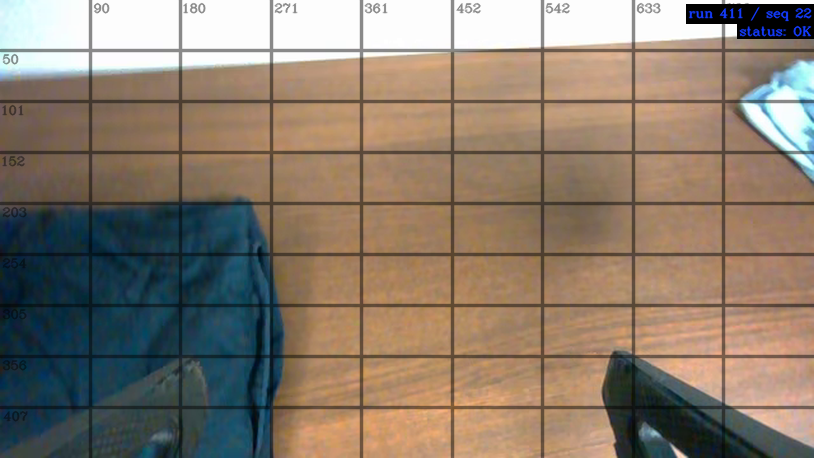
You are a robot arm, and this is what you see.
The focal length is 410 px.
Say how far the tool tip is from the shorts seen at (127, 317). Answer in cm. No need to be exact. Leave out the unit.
32
